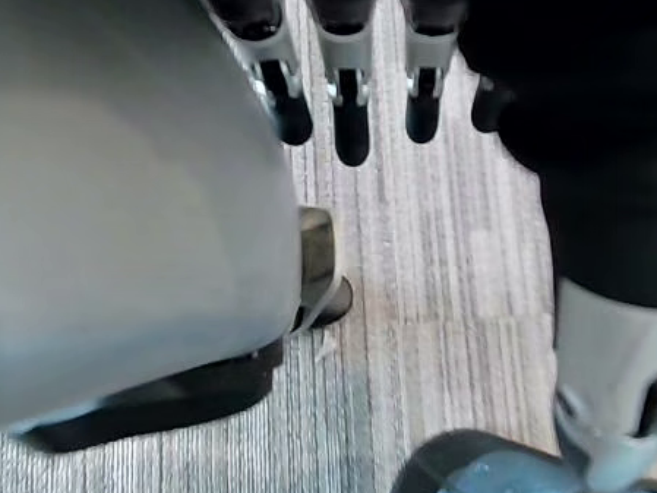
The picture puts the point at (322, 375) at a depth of 46.3 cm.
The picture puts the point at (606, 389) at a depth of 6.0 cm.
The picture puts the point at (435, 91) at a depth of 14.9 cm.
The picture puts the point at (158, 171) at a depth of 8.0 cm.
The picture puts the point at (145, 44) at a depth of 7.3 cm.
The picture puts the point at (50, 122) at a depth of 6.7 cm.
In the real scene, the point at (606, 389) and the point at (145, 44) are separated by 8.8 cm, point to point.
